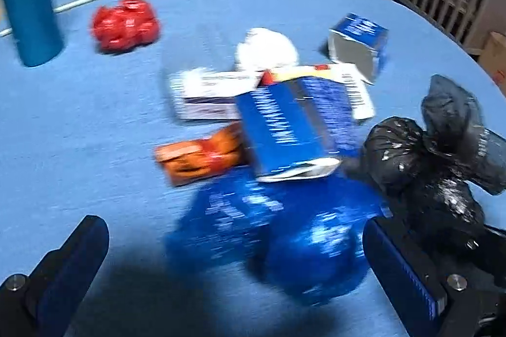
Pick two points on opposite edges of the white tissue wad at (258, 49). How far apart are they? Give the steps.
Actual size ≈ 5.7 cm
Opposite edges: (235, 49), (296, 49)
Size in the image = 296 - 235 = 61 px
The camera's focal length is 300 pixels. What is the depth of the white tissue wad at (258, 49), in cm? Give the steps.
Distance = focal length * actual size / size in the image = 300 * 5.7 / 61 = 28.0 cm
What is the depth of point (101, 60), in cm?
30.4
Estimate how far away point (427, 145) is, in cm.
15.4
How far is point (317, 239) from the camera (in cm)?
12.7
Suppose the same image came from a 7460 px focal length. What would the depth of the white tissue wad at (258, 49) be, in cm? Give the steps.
Distance = focal length * actual size / size in the image = 7460 * 5.7 / 61 = 697.1 cm
